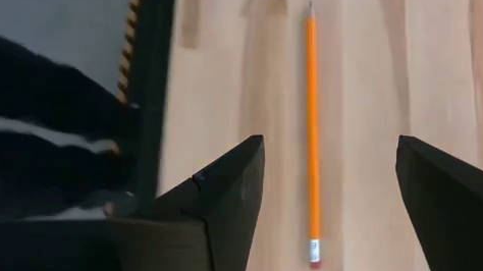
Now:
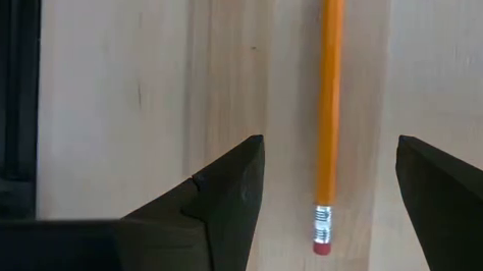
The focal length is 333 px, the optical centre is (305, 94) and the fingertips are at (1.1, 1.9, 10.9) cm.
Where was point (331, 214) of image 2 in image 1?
[319, 244]
